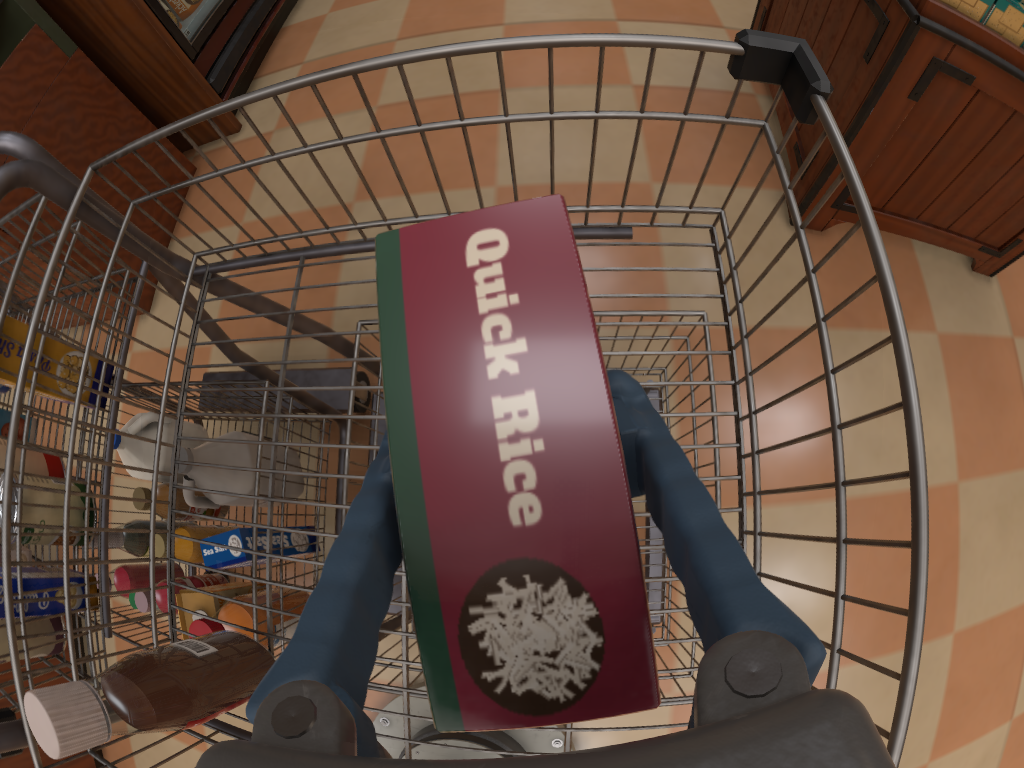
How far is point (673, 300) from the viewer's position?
3.814 feet

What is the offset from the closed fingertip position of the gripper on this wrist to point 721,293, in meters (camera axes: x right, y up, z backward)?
(0.169, 0.091, -0.179)

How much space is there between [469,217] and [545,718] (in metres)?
0.143

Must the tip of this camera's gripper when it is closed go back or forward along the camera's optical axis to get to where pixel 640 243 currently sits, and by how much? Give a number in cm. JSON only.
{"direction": "forward", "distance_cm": 19.5}

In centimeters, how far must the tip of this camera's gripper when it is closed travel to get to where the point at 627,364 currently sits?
100.3

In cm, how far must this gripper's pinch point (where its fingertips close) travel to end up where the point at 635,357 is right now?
101.2

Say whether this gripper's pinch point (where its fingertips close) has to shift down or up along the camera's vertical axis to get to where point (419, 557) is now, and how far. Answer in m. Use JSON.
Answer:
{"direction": "down", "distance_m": 0.028}

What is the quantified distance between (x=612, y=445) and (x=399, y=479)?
0.183 ft

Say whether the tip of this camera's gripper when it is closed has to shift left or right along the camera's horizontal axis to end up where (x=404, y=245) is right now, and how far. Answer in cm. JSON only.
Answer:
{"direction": "left", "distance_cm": 3.5}

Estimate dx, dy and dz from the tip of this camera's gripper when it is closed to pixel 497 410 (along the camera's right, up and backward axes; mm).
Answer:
(-6, 10, 54)

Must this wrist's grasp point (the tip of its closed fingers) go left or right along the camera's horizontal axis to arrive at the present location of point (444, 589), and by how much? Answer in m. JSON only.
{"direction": "left", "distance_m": 0.019}

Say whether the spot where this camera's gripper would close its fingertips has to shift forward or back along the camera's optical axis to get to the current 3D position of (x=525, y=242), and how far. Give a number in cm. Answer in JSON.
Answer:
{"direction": "back", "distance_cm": 4.3}

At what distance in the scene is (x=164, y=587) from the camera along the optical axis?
338 millimetres

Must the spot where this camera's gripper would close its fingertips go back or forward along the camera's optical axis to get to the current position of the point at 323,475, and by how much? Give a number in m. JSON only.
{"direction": "forward", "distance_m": 0.178}

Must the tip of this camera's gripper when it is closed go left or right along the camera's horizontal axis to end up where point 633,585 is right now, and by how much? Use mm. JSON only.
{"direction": "right", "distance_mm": 28}

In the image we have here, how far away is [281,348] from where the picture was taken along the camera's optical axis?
49.98 inches

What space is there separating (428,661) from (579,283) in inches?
4.33

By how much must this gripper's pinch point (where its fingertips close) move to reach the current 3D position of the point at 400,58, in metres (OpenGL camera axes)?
(-0.067, 0.207, -0.050)

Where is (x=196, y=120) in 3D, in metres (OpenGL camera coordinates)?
(-0.224, 0.187, -0.246)

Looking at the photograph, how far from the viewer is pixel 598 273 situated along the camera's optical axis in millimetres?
1205
